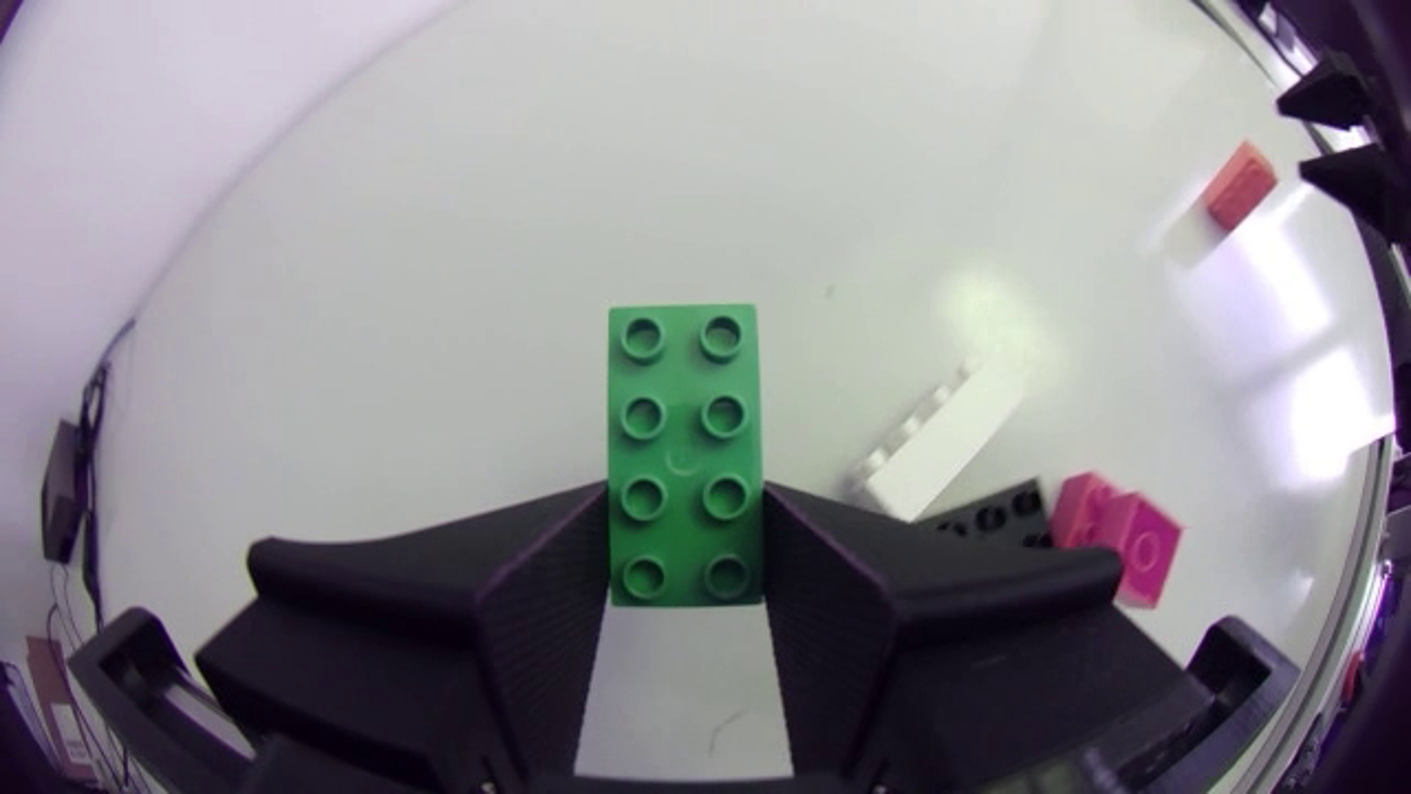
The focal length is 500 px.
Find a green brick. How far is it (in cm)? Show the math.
Position in the image: (684, 349)
Endpoints: (685, 307), (685, 605)
Size in pixels = 605 - 307 = 298 px
Real size ~ 6.0 cm
Distance = focal length * real size / size in pixels = 500 * 6.0 / 298 = 10.1 cm
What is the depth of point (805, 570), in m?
0.070
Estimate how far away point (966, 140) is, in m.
0.213
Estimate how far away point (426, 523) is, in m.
0.182
